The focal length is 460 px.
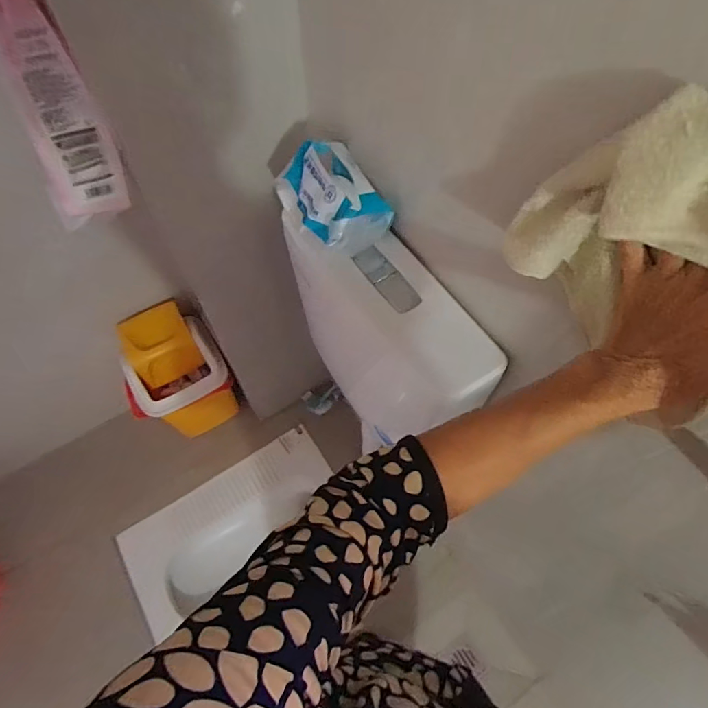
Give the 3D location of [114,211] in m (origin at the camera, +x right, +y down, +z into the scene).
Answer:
(-0.345, -0.206, 0.667)

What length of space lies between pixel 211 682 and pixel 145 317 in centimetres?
101.3

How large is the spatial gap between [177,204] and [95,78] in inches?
9.03

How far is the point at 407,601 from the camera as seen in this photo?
1107mm

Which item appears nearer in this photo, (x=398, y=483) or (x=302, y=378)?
(x=398, y=483)

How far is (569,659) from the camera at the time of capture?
109.8cm

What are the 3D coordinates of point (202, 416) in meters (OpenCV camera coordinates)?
(-0.435, 0.180, 1.326)

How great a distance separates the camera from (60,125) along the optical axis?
540 millimetres

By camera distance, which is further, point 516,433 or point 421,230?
point 421,230

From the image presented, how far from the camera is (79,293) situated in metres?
1.242

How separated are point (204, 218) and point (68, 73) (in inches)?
12.91

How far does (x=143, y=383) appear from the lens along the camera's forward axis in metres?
1.038

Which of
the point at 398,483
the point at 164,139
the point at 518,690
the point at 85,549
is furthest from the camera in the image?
the point at 85,549

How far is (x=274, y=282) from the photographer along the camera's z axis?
109.1cm

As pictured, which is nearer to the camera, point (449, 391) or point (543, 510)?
point (449, 391)

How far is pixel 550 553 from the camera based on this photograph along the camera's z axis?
45.45 inches

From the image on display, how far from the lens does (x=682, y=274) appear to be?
273 mm

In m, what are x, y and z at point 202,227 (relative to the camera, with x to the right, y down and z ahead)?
(-0.275, -0.229, 0.835)

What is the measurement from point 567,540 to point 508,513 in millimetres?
149

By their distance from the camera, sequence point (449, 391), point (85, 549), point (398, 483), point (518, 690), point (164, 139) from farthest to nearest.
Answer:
1. point (85, 549)
2. point (518, 690)
3. point (164, 139)
4. point (449, 391)
5. point (398, 483)

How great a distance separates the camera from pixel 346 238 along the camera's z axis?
540 mm

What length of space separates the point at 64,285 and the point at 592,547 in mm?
1467

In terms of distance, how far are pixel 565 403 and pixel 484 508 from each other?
1033mm
